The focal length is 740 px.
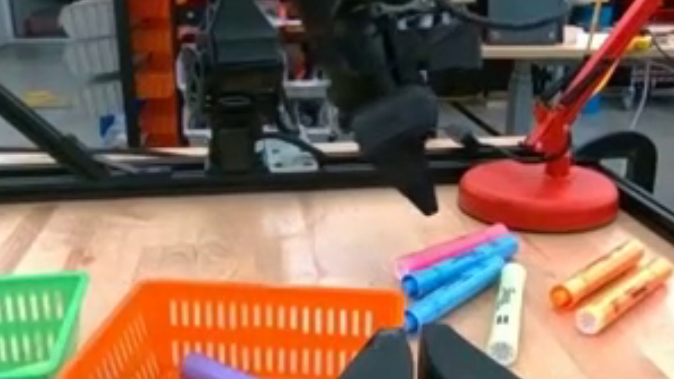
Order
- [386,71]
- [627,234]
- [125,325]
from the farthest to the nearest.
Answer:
[627,234] → [386,71] → [125,325]

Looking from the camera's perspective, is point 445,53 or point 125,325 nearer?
point 125,325

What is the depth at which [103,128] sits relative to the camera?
2688 millimetres

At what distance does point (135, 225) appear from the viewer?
663mm

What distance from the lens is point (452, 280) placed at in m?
0.538

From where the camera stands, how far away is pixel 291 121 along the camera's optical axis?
31.48 inches

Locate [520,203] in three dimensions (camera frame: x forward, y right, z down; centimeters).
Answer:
(64.9, 16.1, 1.3)

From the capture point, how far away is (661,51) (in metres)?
2.388

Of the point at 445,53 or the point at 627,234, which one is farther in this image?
the point at 627,234

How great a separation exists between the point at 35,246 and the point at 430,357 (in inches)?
23.20

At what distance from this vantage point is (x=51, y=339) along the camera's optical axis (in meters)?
0.422

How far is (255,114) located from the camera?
0.742m

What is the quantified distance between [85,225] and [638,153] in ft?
1.911

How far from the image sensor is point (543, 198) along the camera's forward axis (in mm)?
659

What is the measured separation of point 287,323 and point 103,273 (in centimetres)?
21.2

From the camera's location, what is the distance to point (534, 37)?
235.4 centimetres

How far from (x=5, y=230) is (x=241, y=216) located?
211mm

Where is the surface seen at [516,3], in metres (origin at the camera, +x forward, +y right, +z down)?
(2.367, 0.566, -0.584)

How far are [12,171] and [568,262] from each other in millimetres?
554

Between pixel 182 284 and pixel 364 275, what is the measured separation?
17.6 centimetres

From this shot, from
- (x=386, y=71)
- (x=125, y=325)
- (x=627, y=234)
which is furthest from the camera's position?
(x=627, y=234)

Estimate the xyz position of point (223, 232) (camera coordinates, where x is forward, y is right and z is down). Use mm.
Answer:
(650, -100, 39)
